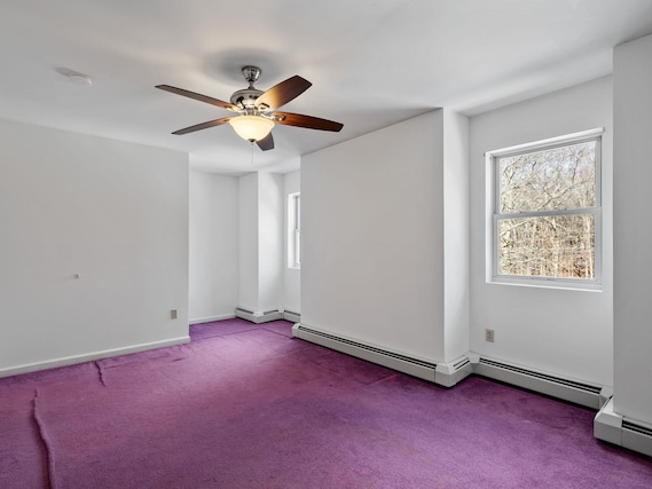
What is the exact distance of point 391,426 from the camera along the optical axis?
2.58 m

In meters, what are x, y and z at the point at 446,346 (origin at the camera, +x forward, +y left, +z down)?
(3.34, -1.09, 0.93)

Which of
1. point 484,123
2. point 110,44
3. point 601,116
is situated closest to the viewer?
point 110,44

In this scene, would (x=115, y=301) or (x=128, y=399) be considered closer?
(x=128, y=399)

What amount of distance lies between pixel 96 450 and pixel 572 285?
12.1 feet

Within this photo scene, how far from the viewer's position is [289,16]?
6.34ft

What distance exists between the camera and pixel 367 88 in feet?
9.36

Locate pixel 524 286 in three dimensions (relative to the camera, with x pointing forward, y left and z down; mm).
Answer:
(3278, -1759, 377)

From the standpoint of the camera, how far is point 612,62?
2.46m

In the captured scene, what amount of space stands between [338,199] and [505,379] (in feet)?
8.24

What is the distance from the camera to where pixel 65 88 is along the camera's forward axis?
276cm

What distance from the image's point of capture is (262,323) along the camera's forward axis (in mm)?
5739

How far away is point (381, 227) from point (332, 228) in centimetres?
76

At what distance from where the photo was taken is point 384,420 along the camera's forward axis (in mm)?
2658

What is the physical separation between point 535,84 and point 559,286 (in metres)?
1.66

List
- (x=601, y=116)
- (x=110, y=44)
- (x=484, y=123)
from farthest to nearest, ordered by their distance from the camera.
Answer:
1. (x=484, y=123)
2. (x=601, y=116)
3. (x=110, y=44)

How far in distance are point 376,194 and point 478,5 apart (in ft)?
7.10

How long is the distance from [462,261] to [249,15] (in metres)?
2.74

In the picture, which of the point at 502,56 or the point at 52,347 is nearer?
the point at 502,56

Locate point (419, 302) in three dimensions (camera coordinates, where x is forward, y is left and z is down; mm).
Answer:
(3527, -902, 563)

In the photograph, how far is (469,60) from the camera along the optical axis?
245cm

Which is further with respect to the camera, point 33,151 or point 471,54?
point 33,151

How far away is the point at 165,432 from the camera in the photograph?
2464 mm
